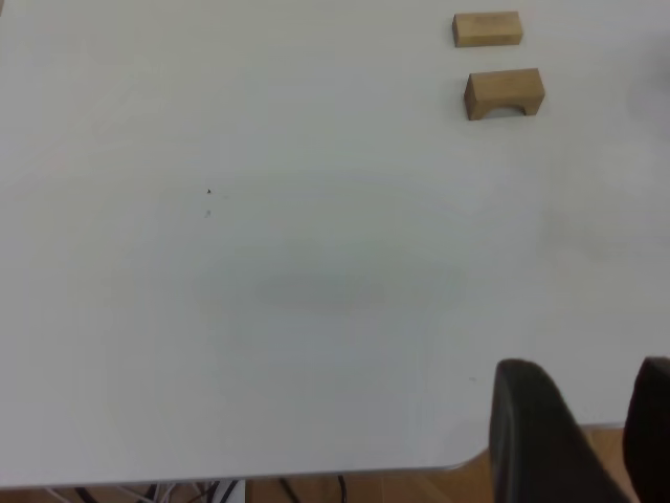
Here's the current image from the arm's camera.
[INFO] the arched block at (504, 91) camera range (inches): 21.5
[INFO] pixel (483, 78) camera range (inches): 21.8
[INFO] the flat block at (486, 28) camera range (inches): 23.2
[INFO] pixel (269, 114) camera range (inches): 22.6
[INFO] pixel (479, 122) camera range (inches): 22.4
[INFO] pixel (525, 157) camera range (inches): 21.8
